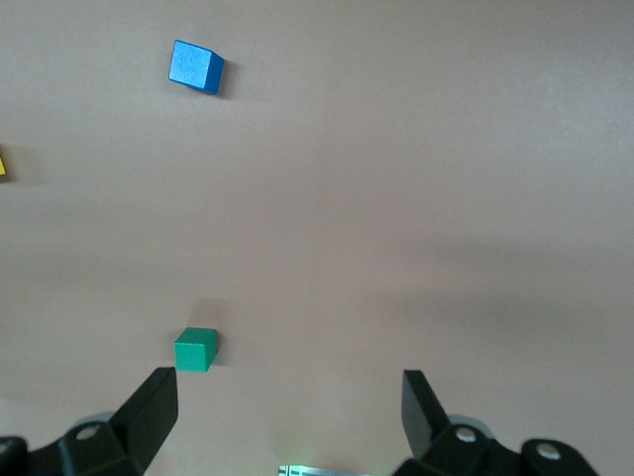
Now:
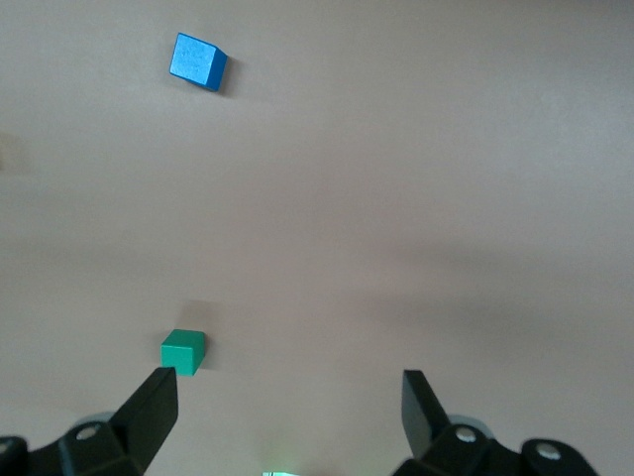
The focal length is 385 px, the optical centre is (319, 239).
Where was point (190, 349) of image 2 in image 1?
[202, 346]
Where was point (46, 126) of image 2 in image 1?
[56, 137]
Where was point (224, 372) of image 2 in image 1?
[237, 368]
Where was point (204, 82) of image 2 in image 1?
[202, 86]
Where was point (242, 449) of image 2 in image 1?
[258, 443]
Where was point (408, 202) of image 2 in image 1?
[408, 192]
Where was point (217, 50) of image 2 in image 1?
[213, 54]
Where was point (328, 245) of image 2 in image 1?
[331, 239]
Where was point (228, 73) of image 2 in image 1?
[225, 76]
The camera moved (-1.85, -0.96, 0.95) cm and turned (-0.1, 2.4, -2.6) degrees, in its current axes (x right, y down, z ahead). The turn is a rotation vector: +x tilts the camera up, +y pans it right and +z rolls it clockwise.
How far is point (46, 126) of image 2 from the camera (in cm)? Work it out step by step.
Same point in image 1: (56, 137)
Lens distortion: small
Without the rotation = (56, 137) rotated by (0.1, -2.4, 2.6) degrees = (37, 121)
Parallax in x = 37 - 46 = -9 px, too small to triangulate
Depth: about 53.4 cm
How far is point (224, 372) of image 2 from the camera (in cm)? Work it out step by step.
Same point in image 1: (237, 368)
Lens distortion: small
Without the rotation = (237, 368) rotated by (0.1, -2.4, 2.6) degrees = (214, 364)
Parallax in x = 214 - 224 = -10 px
Pixels from centre = 214 - 319 = -105 px
Depth = (focal length * move right - pixels from centre * move ahead) / parallax = (385 * (-1.85) - (-105) * 0.95) / (-10) = (-712.25 - (-99.75)) / (-10) = -612.5 / (-10) = 61.2 cm
